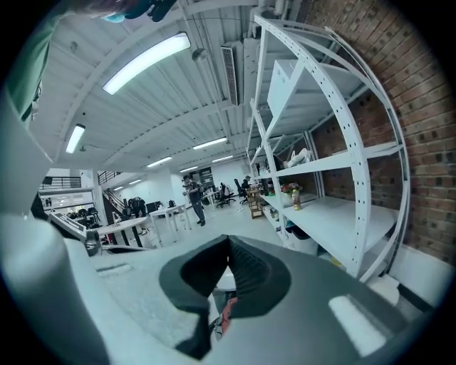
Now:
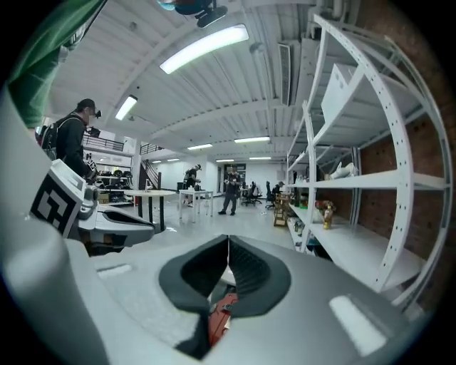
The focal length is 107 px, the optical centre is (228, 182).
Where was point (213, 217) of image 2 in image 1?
[192, 229]
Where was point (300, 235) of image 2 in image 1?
[277, 220]
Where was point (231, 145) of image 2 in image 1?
[190, 152]
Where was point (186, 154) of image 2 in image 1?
[147, 172]
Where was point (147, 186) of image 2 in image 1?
[116, 219]
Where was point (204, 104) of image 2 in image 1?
[154, 118]
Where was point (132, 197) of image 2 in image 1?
[105, 235]
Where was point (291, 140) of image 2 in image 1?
[247, 136]
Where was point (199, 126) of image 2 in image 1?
[154, 141]
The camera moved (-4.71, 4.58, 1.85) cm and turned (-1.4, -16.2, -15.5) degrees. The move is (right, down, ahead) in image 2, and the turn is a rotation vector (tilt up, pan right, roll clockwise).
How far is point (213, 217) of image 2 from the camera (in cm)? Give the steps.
Same point in image 1: (192, 229)
Lens distortion: small
Without the rotation = (192, 229) rotated by (1.4, 16.2, 15.5) degrees = (213, 216)
Parallax in y = 216 − 217 = -1 px, too small to triangulate
Estimated depth ≈ 304.1 cm
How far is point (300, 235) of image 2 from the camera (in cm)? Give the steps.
Same point in image 1: (277, 220)
Lens distortion: too large to triangulate
Estimated depth ≈ 143.4 cm
